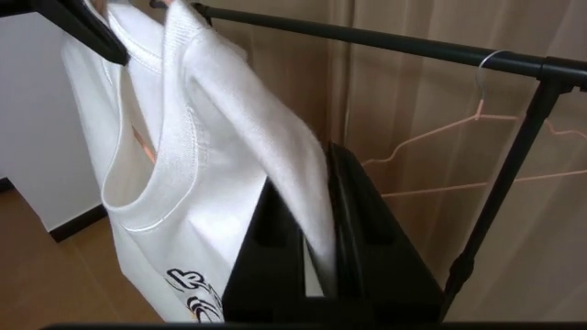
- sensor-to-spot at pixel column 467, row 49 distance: 37.2 centimetres
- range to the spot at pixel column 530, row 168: 62.9 centimetres
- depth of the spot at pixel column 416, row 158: 79.0 centimetres
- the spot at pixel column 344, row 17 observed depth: 74.7 centimetres
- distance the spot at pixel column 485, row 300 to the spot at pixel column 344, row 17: 90.7 centimetres
